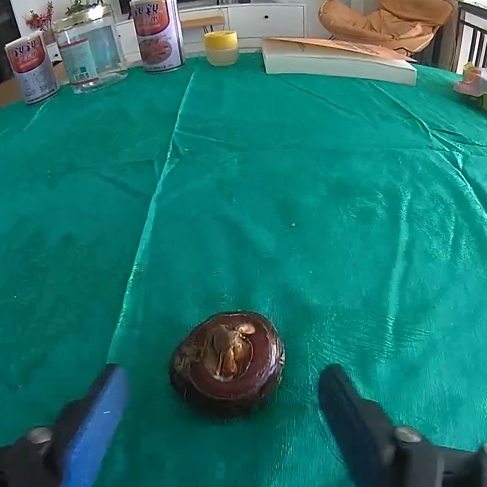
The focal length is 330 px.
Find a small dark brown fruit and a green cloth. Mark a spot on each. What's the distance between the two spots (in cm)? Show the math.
Small dark brown fruit: pixel (226, 367), depth: about 11.4 cm
Green cloth: pixel (412, 242), depth: about 16.6 cm
Offset across the image: about 12.2 cm
Depth offset = 16.6 - 11.4 = 5.2 cm
Total distance = sqrt(offset across the image^2 + depth offset^2) = sqrt(12.2^2 + 5.2^2) = 13.3 cm
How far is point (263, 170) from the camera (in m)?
0.22
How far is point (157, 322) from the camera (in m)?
0.15
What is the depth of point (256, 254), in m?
0.17
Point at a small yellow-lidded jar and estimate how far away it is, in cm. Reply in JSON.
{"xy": [220, 43], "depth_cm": 35.8}
